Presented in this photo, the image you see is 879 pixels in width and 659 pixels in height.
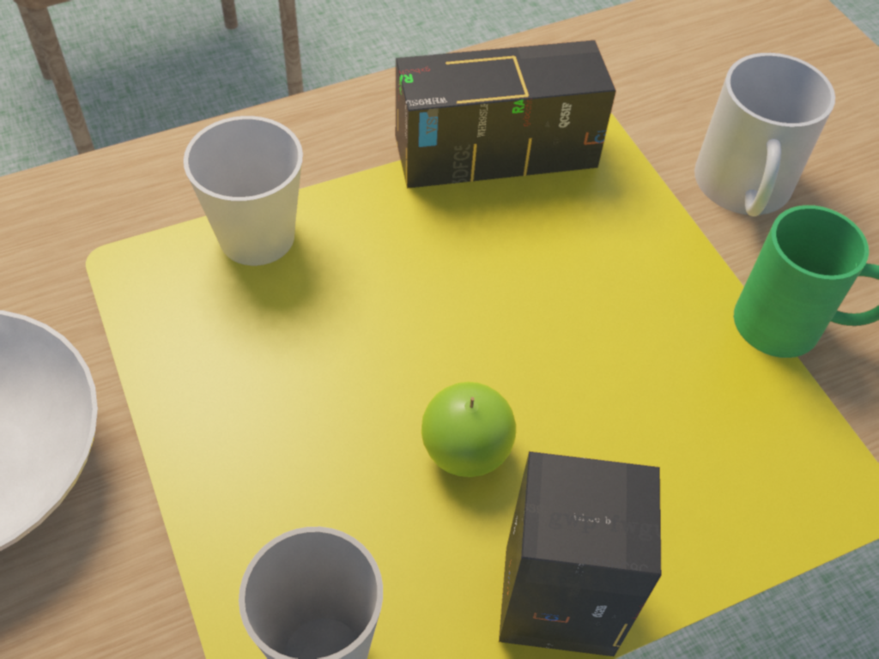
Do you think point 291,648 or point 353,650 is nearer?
point 353,650

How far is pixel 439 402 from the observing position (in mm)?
663

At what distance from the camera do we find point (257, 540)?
0.66 meters

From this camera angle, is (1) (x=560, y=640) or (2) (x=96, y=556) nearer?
(1) (x=560, y=640)

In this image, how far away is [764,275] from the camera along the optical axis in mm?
716

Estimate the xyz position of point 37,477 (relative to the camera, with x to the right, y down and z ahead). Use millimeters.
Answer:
(-271, 100, 675)

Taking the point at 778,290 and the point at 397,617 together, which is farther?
the point at 778,290

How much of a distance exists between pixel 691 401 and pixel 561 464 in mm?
222

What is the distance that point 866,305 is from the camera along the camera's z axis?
0.80m

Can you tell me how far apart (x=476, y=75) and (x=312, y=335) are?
0.25 metres

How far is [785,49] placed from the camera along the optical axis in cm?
97.3

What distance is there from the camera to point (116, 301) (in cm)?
76.5

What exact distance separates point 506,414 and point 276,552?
0.19 metres

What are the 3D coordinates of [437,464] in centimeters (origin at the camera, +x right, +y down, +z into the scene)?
(-0.1, 9.1, 67.2)

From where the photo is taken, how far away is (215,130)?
0.76 m

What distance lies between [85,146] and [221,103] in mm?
367

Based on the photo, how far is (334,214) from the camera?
2.705ft
